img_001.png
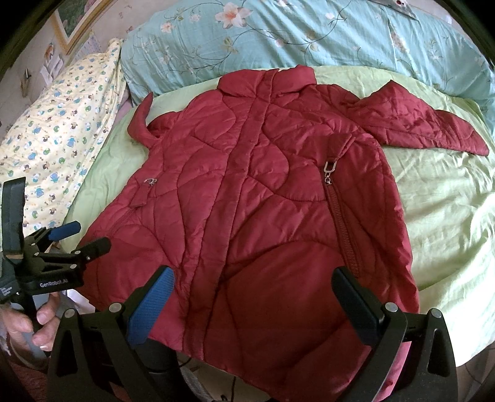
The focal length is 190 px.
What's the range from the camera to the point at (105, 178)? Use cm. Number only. 38.2
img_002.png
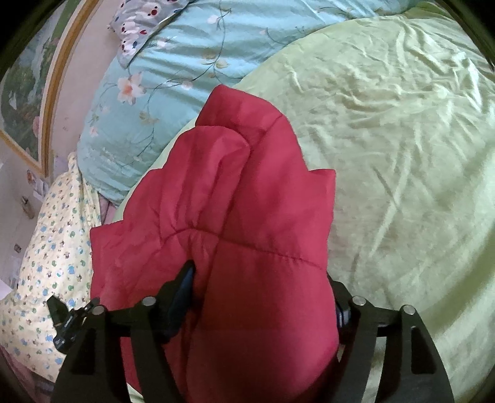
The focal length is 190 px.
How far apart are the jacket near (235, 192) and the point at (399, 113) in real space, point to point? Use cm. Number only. 17.1
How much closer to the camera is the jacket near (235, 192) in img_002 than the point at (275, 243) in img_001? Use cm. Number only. 8.8
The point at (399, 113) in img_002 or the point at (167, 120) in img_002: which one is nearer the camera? point at (399, 113) in img_002
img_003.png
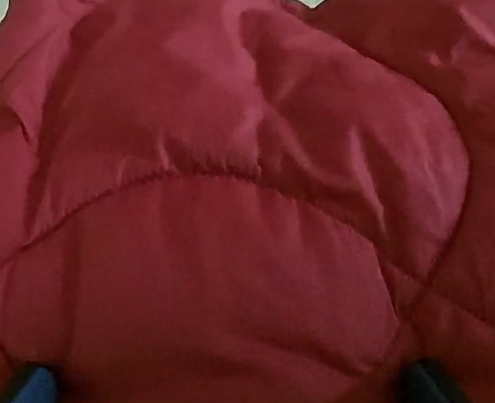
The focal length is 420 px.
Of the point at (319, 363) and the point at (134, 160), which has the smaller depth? point at (319, 363)
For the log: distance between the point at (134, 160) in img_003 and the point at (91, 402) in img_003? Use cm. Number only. 7.7
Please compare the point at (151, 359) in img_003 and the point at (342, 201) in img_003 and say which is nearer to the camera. point at (151, 359) in img_003
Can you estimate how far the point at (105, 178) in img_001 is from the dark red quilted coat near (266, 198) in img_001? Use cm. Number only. 43.1
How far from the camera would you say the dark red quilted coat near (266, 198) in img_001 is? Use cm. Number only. 22.1
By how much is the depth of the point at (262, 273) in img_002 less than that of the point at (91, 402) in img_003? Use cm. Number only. 3.3
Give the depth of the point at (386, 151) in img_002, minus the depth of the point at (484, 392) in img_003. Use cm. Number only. 2.2
